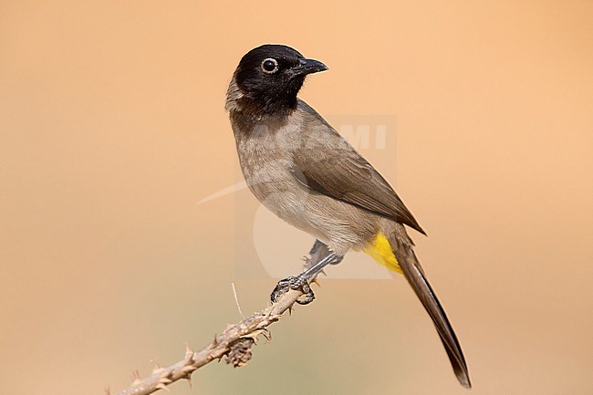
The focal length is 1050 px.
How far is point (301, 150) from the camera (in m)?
0.52
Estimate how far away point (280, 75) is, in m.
0.47
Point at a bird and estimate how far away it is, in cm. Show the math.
Position in the image: (323, 181)
Edges: (238, 66), (468, 386)
Apparent span = √((468 − 238)² + (386 − 66)²) = 394 px
Actual span ≈ 19.0 cm
Depth = focal length × actual span ÷ apparent span = 1050 × 19.0 ÷ 394 = 50.6 cm
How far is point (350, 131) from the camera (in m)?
0.51
